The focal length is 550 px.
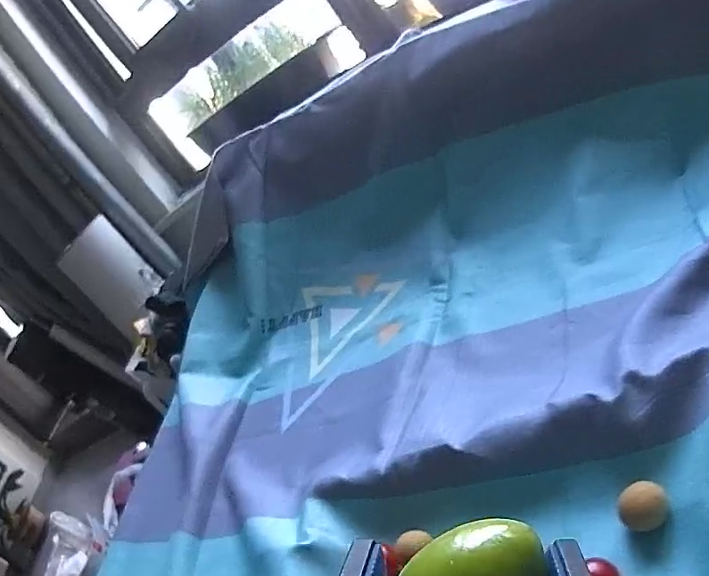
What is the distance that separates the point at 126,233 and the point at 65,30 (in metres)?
0.639

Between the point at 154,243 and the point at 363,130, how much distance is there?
2.823ft

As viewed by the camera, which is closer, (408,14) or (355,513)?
(355,513)

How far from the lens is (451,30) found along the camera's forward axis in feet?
1.902

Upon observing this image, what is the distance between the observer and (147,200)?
1.382 m

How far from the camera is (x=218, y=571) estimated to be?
0.412 metres

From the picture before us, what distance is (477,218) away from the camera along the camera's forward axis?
546 millimetres

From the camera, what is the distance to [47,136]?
1.171m

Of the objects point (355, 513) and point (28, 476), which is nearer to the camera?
point (355, 513)

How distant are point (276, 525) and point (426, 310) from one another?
0.779 ft

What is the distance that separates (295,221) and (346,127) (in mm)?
131

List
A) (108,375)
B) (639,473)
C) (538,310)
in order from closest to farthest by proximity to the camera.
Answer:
1. (639,473)
2. (538,310)
3. (108,375)

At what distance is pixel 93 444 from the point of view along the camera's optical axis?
216.0 cm

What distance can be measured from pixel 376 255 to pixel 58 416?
2293mm

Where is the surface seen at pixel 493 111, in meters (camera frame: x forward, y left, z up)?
(0.557, -0.138, 0.194)

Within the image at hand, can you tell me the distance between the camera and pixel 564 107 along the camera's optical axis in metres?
0.519

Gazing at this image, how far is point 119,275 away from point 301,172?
2.401ft

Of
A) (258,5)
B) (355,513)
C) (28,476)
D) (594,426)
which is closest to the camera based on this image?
(594,426)

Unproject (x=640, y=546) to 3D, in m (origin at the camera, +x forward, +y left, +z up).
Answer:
(0.225, -0.141, -0.126)

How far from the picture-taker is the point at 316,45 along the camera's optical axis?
127.8cm

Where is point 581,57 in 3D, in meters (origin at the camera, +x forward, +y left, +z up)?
(0.507, -0.217, 0.253)

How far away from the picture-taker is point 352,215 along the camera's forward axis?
2.114 ft

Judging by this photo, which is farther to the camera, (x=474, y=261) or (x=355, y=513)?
(x=474, y=261)
